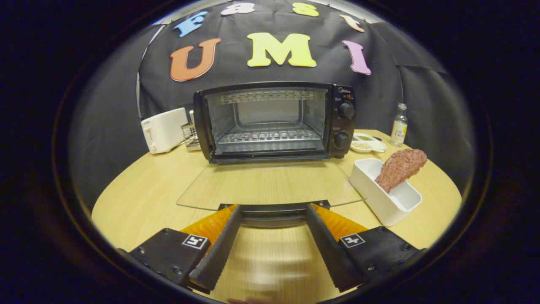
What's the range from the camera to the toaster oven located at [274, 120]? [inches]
around 19.5 in
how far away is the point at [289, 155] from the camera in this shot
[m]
around 0.297 m
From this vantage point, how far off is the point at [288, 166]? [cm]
around 30.6 cm
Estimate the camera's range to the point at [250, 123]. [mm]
around 491 mm
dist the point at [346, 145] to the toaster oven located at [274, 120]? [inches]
around 11.8 in
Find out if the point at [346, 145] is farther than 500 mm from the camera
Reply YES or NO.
NO
